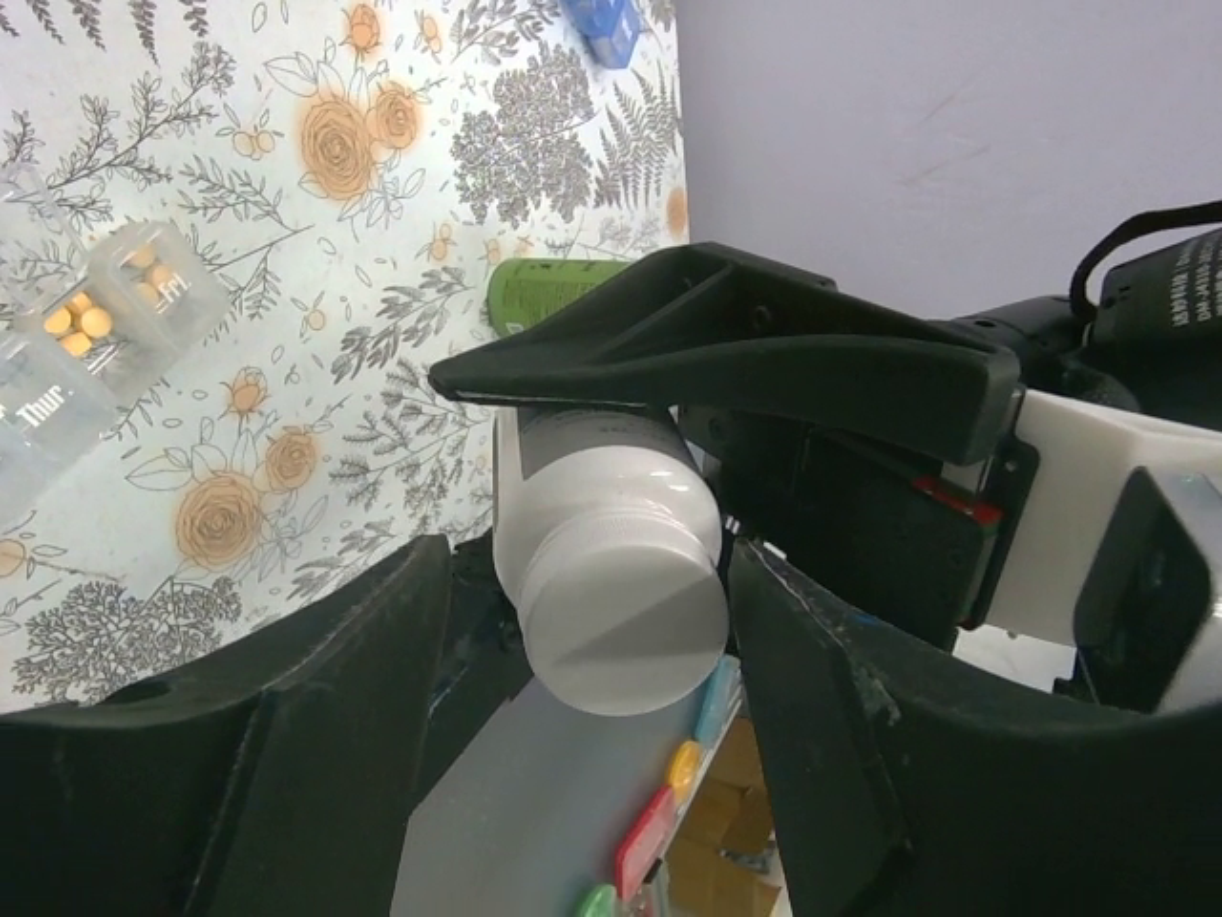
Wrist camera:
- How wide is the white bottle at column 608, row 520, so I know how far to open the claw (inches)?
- 1.8 in
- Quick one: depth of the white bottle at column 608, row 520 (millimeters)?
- 138 mm
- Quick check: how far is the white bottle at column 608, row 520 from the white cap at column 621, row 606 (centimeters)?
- 1.6 cm
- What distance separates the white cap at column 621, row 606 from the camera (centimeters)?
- 13.8 cm
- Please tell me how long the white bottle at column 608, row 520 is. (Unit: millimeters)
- 64 mm
